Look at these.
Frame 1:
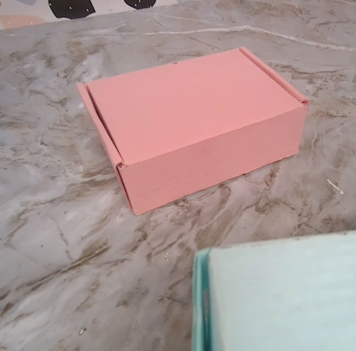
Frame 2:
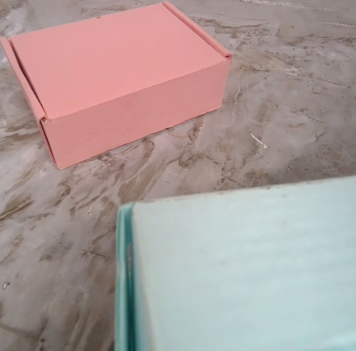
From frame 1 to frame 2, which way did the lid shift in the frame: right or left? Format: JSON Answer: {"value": "left"}
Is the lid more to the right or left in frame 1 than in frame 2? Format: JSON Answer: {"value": "right"}
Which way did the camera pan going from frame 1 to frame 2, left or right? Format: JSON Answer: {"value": "right"}
